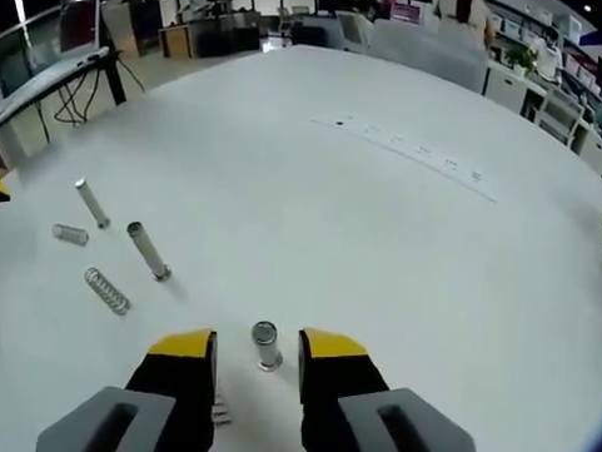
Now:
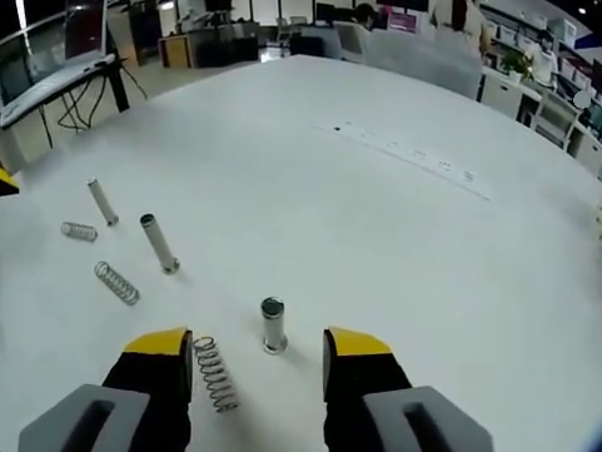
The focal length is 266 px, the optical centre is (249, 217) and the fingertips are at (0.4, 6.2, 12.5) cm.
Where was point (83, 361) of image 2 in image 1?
[76, 369]
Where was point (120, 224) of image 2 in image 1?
[112, 227]
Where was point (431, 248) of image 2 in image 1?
[435, 254]
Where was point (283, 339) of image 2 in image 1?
[278, 356]
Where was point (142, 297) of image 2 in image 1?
[132, 307]
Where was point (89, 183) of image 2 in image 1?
[78, 185]
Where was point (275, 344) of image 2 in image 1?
[270, 362]
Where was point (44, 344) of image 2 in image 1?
[37, 352]
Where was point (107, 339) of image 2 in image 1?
[99, 350]
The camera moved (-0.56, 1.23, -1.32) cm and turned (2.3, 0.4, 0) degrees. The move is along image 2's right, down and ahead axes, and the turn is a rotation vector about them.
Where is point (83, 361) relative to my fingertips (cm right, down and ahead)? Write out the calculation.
In image 1: (76, 369)
Lens distortion: too large to triangulate
Depth by eye: about 15.4 cm
Right of the camera: about -12.9 cm
Down from the camera: about 11.1 cm
Offset = (right, down, depth) - fingertips = (-12.9, 11.1, 15.4) - (0.4, 6.2, 12.5) = (-13.3, 4.9, 2.9) cm
Between the fingers? no
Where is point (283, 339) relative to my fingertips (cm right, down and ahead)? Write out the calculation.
In image 1: (278, 356)
Lens distortion: too large to triangulate
Depth by eye: about 16.0 cm
Right of the camera: about 2.2 cm
Down from the camera: about 8.0 cm
Offset = (right, down, depth) - fingertips = (2.2, 8.0, 16.0) - (0.4, 6.2, 12.5) = (1.8, 1.8, 3.5) cm
Between the fingers? no
